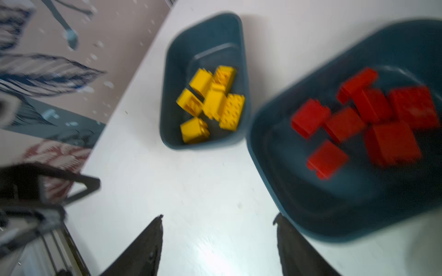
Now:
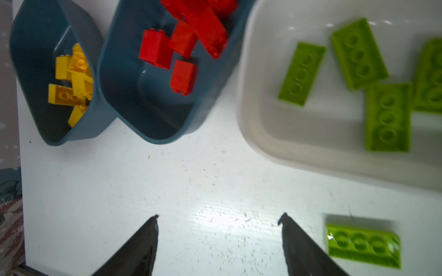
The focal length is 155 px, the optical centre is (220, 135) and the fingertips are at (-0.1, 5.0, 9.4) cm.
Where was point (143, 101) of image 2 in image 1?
[265, 152]
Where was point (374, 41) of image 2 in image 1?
out of view
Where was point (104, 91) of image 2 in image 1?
[251, 136]
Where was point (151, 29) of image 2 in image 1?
[316, 101]
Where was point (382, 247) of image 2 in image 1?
out of view
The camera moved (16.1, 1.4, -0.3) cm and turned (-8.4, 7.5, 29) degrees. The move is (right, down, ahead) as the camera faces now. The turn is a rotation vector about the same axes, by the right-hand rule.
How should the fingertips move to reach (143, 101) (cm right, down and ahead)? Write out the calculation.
Match in image 1: (265, 152)
Lens distortion: small
With the camera's turn undone = (265, 152) rotated by (8.4, -7.5, -29) degrees = (242, 112)
Disparity in x = 242 − 143 = 99 px
Pixels from centre = 242 − 220 = 22 px
Depth = (focal length × move right − pixels from centre × move ahead) ÷ disparity = (155 × 16.1 − 22 × (-0.3)) ÷ 99 = (2495.5 − (-6.6)) ÷ 99 = 2502.1 ÷ 99 = 25.3 cm
Right of the camera ≈ -12.6 cm
Down from the camera ≈ -5.3 cm
From the fingertips = (right, down, depth) − fingertips = (-12.6, -5.3, 25.3) − (-0.1, 5.0, 9.4) = (-12.5, -10.3, 15.9) cm
If I closed now, would that point be between the fingertips? no
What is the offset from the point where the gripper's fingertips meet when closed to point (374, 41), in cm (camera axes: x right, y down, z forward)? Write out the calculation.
Match in image 1: out of view, so can't triangulate
Estimated depth ≈ 15.5 cm
Right of the camera ≈ 15.4 cm
Down from the camera ≈ -8.8 cm
From the fingertips = (right, down, depth) − fingertips = (15.4, -8.8, 15.5) − (-0.1, 5.0, 9.4) = (15.5, -13.8, 6.1) cm
If I closed now, would that point be between the fingertips? no
